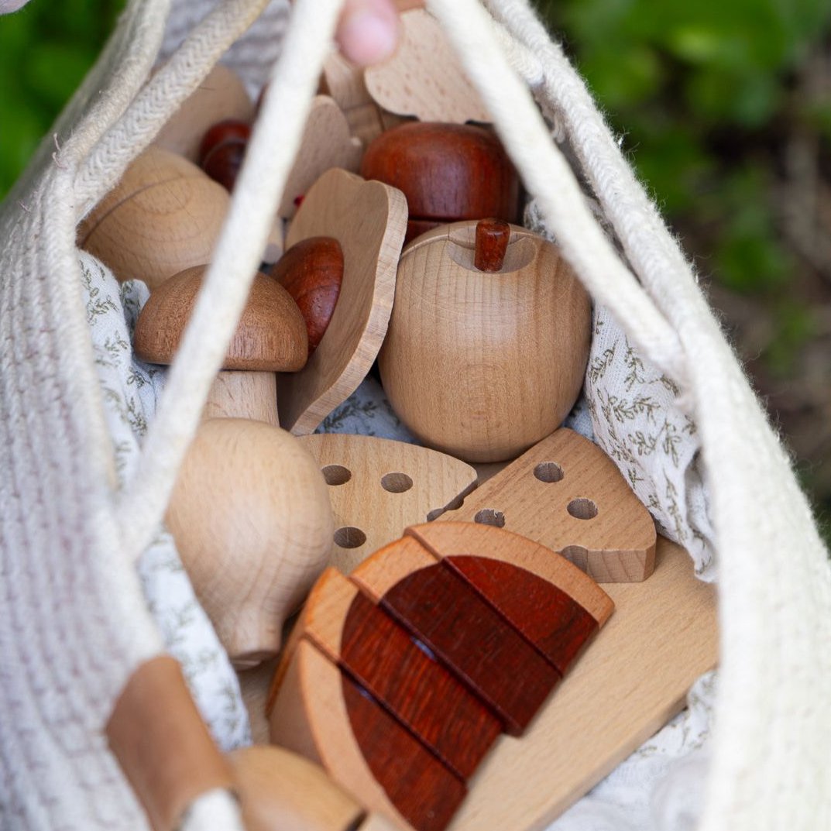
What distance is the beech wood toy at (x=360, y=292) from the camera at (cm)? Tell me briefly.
42.6cm.
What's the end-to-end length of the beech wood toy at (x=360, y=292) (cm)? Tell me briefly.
It comes to about 7.1cm.
